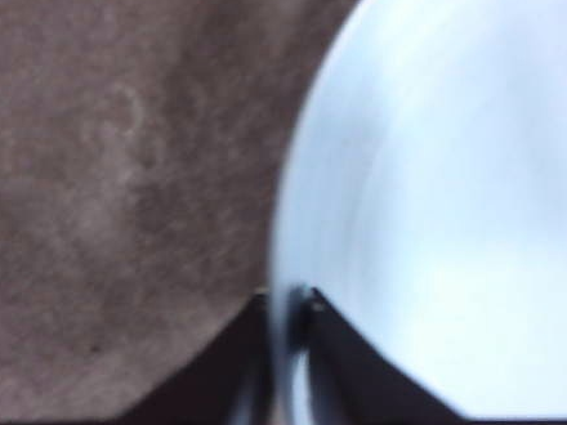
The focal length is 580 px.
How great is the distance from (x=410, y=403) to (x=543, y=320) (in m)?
0.080

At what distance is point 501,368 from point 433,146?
0.192 ft

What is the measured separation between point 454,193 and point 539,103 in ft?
0.099

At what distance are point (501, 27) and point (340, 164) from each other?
0.167 feet

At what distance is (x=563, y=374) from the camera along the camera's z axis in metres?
0.149

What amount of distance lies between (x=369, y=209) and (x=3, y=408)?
0.099 meters

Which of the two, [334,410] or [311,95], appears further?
[311,95]

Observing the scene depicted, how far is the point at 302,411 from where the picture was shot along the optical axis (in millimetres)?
131

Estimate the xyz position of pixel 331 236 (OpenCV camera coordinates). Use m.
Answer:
(0.012, 0.006, 0.140)

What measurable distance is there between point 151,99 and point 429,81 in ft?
0.219

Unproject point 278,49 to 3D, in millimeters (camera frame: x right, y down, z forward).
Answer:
(-1, -40, 141)

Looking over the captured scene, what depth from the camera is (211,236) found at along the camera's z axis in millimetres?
144

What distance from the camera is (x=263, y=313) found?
0.117 meters

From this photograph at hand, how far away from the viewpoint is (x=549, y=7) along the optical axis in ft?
0.456

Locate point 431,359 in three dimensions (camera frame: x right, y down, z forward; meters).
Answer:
(0.037, 0.037, 0.147)

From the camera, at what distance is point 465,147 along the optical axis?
0.143 m

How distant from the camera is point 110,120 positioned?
0.453 ft

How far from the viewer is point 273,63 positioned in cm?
14.1

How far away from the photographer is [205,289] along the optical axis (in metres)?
0.145

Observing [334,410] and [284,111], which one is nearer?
[334,410]

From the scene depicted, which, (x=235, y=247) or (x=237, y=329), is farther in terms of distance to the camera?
(x=235, y=247)
